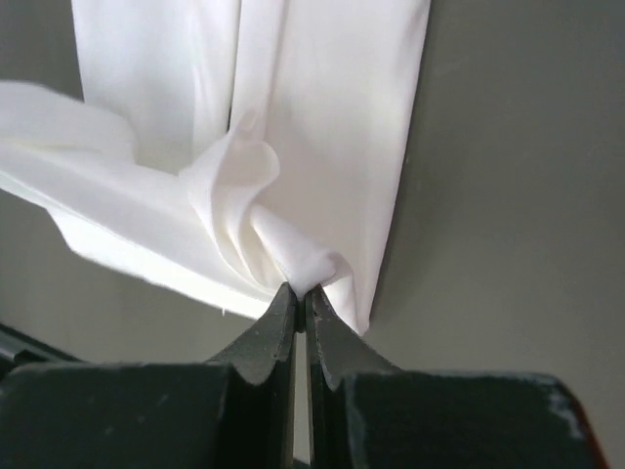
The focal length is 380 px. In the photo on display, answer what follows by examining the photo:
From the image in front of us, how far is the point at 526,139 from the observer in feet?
0.569

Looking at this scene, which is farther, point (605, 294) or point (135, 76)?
point (135, 76)

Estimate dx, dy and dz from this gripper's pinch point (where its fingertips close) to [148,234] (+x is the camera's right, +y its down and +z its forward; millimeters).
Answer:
(-70, -22, 24)

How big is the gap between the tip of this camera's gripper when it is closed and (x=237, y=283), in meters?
0.032

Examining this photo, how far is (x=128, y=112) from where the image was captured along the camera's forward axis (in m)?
0.235

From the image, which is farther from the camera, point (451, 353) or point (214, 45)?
point (451, 353)

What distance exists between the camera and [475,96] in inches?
6.87

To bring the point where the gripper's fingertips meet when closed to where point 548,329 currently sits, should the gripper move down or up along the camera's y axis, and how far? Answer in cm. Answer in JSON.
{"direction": "down", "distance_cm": 2.9}

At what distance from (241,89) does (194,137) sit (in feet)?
0.140

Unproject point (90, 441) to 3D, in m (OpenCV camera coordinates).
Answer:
(-0.018, 0.016, 0.030)

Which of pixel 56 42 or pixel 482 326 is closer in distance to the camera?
pixel 482 326

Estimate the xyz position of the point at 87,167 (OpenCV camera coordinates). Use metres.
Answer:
(-0.111, -0.035, 0.188)

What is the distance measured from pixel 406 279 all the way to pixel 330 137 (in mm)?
91

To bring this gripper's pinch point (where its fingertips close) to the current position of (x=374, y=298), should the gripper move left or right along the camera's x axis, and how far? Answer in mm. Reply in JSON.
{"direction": "right", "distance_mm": 41}

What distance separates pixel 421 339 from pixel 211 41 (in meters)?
0.205

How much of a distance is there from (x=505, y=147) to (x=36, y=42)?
29.6 cm

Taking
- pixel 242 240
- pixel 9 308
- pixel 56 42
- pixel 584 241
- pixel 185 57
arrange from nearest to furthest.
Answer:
pixel 242 240, pixel 584 241, pixel 185 57, pixel 56 42, pixel 9 308

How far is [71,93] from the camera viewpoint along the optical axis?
0.837 ft

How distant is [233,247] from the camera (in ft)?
0.517

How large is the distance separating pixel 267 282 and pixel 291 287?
2.5 centimetres

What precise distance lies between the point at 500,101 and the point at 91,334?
37.0 cm

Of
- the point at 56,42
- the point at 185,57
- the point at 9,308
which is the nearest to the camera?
the point at 185,57

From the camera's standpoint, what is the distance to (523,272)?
0.195 m

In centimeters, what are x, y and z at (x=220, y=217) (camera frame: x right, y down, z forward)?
(-3.8, -0.8, 15.8)

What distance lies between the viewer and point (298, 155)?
210 millimetres

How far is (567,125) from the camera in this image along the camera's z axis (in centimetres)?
16.6

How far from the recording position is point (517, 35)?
16.1 centimetres
